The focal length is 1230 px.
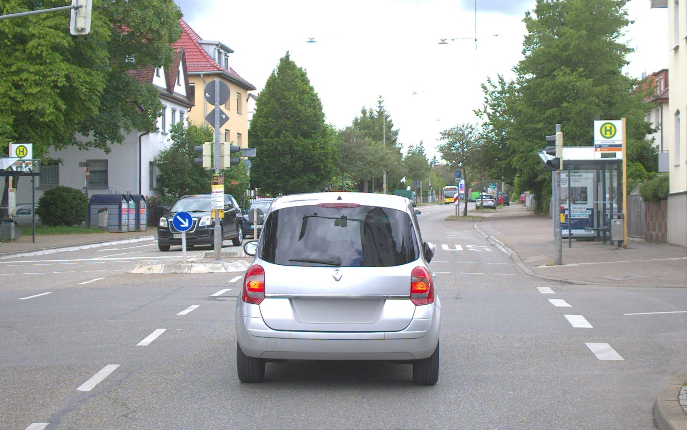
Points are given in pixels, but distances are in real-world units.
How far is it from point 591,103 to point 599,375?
186ft

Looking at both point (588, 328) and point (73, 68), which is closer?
point (588, 328)

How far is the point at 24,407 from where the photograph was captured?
30.2 feet

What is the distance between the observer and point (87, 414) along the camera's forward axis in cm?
873

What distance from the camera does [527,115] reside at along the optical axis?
72197mm

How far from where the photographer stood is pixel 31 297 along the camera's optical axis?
20198mm

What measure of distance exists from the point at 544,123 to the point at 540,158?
2.10 metres

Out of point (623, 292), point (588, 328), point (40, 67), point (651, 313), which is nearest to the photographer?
point (588, 328)

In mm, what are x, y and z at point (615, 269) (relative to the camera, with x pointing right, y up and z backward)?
(5969, -1268, -26720)

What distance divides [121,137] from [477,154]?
26.1 metres

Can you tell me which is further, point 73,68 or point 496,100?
point 496,100

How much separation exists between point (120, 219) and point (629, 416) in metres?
45.2

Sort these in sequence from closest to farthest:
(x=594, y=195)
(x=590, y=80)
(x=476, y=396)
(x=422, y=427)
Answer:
(x=422, y=427) → (x=476, y=396) → (x=594, y=195) → (x=590, y=80)

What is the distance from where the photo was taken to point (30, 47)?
1817 inches

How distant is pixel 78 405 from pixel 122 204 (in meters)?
44.5

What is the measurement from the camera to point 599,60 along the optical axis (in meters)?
67.6

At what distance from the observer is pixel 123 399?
9451mm

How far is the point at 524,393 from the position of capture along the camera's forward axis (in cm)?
997

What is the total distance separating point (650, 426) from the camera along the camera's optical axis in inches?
338

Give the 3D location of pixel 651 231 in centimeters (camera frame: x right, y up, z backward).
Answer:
(1002, -66, -3960)

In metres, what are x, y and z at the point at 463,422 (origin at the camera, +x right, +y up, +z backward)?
(0.88, -1.51, -8.83)

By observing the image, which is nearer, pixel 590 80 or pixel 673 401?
pixel 673 401

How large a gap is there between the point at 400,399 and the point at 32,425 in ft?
9.31
